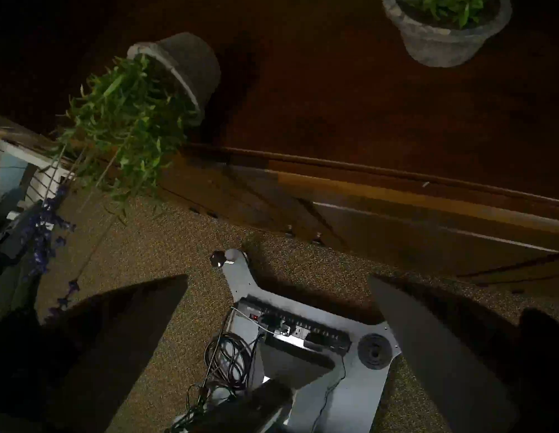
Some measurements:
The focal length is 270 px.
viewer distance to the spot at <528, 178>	6.8 inches
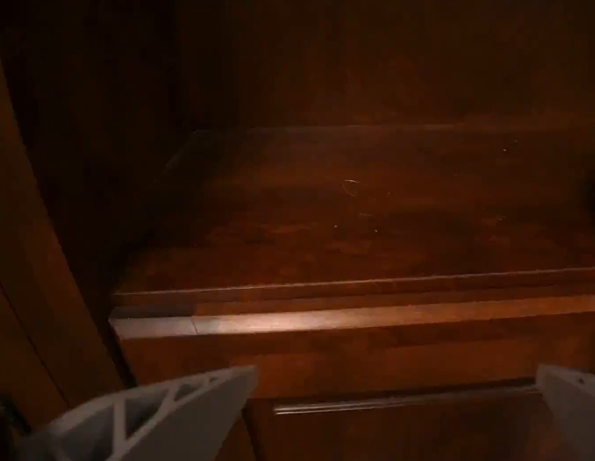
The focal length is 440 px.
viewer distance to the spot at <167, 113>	16.1 inches
